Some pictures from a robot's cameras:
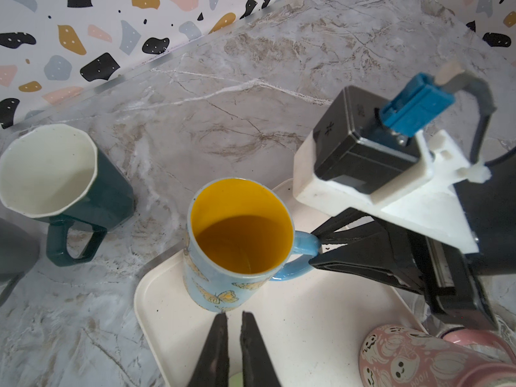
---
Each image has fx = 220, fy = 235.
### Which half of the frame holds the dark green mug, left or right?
Left

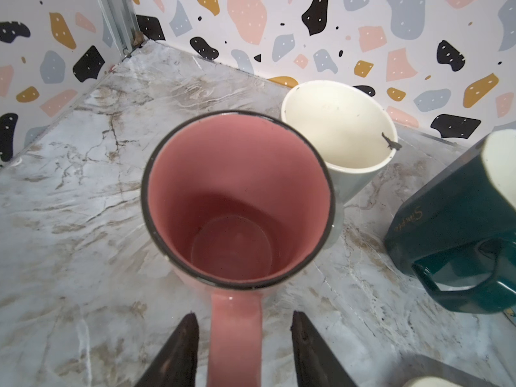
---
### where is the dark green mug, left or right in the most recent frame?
Right

